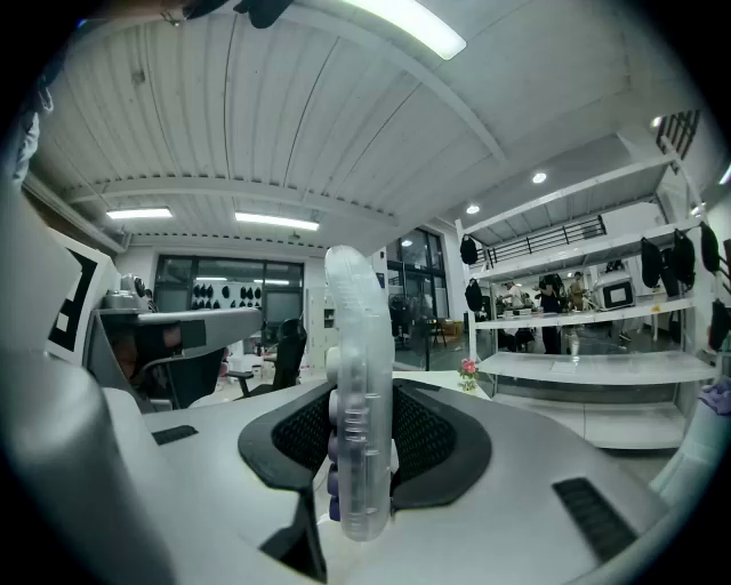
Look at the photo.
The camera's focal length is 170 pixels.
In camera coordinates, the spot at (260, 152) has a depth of 1.34 meters.
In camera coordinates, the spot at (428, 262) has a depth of 6.65 meters.
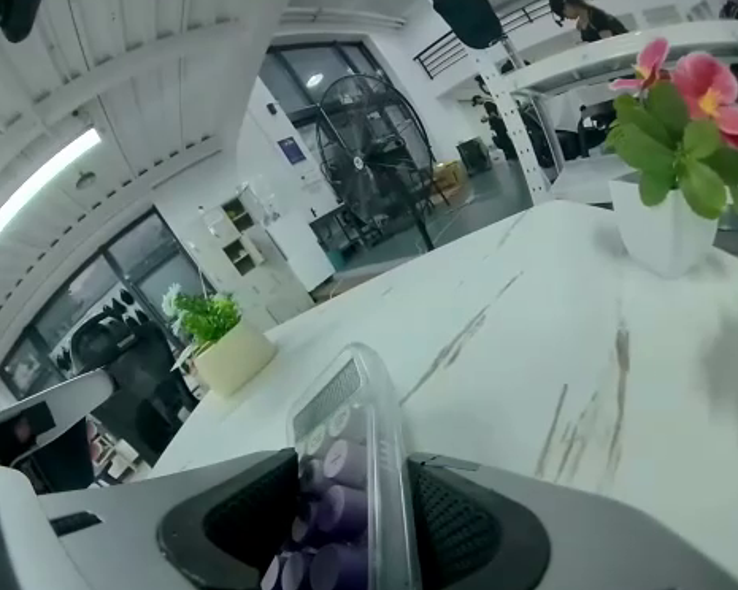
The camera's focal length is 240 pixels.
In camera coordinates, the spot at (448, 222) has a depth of 2.52 meters.
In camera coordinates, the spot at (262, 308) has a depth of 2.81 meters.
